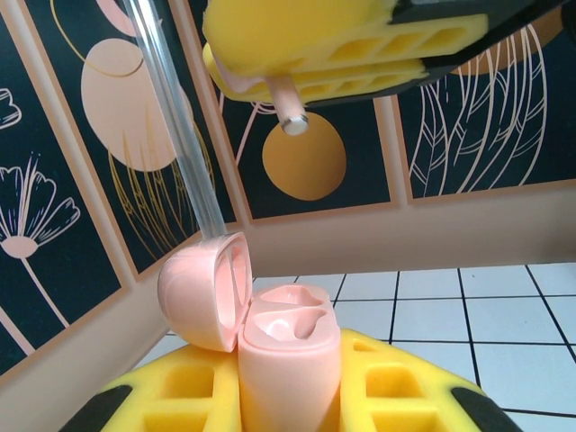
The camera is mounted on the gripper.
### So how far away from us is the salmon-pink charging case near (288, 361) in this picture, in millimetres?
65 millimetres

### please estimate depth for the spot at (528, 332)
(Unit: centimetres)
43.9 centimetres

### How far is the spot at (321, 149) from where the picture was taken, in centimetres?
70.3 centimetres

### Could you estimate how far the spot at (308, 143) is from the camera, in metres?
0.707 metres

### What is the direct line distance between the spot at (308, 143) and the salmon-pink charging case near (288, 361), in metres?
0.667 metres

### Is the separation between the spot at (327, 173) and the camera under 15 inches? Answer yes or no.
no

